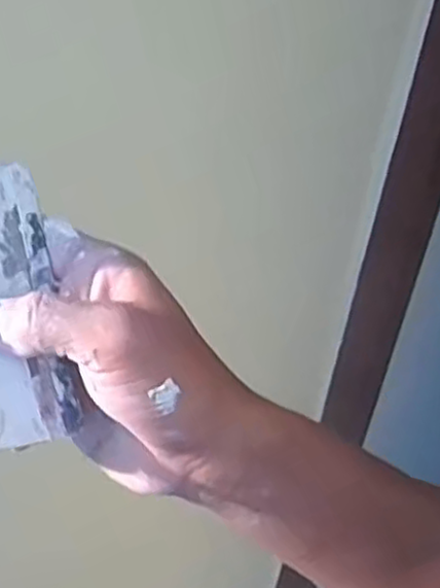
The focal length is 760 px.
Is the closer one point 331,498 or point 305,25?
point 331,498

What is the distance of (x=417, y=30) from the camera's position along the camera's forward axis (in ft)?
2.859

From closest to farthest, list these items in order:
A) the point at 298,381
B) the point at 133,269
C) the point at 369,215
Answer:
the point at 133,269 → the point at 369,215 → the point at 298,381

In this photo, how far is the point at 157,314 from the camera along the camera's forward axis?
30.0 centimetres

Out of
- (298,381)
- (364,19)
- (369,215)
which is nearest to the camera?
(364,19)

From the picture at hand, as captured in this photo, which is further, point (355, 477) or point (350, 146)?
point (350, 146)

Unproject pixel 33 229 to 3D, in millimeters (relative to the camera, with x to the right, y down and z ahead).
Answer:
(-79, -27, 321)

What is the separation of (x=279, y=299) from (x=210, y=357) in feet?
2.526

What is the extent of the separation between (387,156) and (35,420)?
756 mm

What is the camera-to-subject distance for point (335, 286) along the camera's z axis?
1.068 meters

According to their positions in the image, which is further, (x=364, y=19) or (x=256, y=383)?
(x=256, y=383)

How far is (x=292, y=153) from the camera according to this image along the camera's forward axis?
992 millimetres

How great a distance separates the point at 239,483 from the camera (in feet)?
1.021

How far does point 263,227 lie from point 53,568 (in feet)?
2.690

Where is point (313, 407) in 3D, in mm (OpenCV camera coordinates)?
(141, 173, 1142)

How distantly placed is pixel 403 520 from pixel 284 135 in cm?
70.1

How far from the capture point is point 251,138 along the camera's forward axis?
992 mm

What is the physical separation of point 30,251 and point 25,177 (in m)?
0.032

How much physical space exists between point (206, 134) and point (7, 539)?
0.862 meters

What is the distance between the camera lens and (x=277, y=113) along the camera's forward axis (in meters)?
0.971

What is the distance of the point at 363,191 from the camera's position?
99.5 centimetres

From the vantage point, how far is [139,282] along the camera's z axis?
305 millimetres

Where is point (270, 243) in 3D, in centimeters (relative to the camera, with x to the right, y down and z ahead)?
(6.9, -6.7, 105.1)
